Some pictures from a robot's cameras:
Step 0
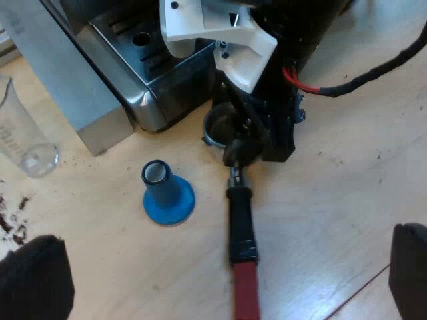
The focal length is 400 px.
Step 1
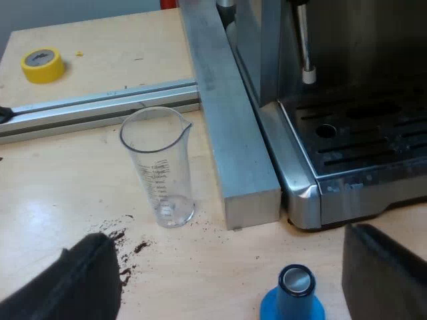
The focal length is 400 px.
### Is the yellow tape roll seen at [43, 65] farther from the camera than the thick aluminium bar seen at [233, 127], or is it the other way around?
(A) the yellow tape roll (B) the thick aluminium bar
A

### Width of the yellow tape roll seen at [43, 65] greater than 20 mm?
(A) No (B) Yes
B

